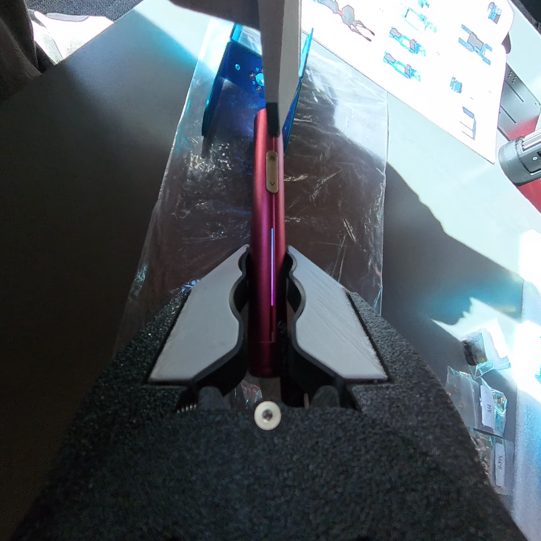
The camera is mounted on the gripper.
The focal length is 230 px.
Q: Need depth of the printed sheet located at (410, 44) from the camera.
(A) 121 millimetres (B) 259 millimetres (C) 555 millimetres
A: (B) 259 millimetres
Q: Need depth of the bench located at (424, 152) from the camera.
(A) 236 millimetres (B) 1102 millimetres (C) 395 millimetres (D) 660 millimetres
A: (A) 236 millimetres
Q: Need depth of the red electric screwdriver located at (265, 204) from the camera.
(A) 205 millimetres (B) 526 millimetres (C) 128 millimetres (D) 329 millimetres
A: (C) 128 millimetres
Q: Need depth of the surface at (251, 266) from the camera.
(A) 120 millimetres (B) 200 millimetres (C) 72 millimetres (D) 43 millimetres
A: (A) 120 millimetres
